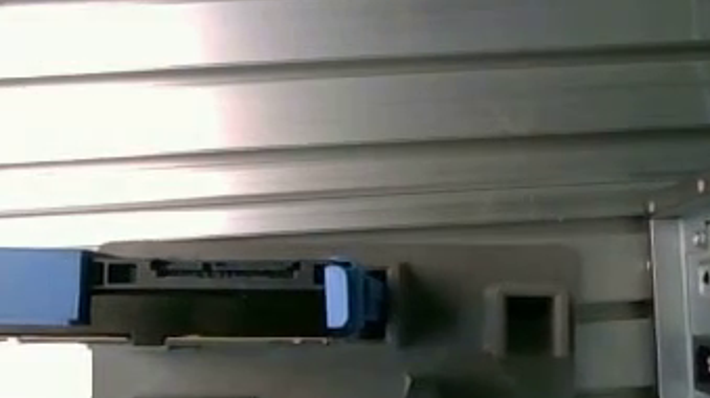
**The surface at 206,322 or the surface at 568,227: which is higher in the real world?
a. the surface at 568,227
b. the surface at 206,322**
b. the surface at 206,322

